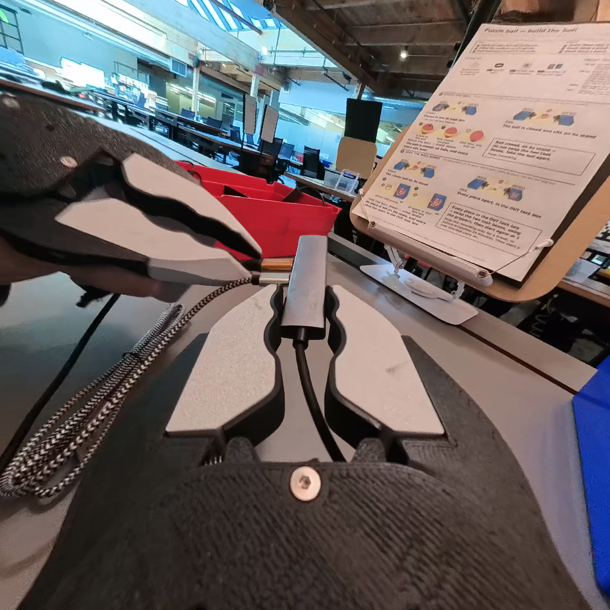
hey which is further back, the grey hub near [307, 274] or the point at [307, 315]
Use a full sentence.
When the grey hub near [307, 274] and the point at [307, 315] are compared by camera distance, the farther is the grey hub near [307, 274].
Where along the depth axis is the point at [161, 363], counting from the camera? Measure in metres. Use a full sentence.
The distance from the camera to the point at [161, 363] is 0.208 m.
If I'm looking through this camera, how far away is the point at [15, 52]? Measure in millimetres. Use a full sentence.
From the viewpoint of this photo, the point at [15, 52] is 4123 mm away.
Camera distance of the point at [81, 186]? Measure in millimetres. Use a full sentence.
Measured from the camera, the point at [81, 186] is 136 mm away.
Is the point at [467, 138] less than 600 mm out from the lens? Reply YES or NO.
YES.
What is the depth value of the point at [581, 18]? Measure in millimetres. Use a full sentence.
The z-distance from the camera to the point at [581, 18] is 2682 mm.
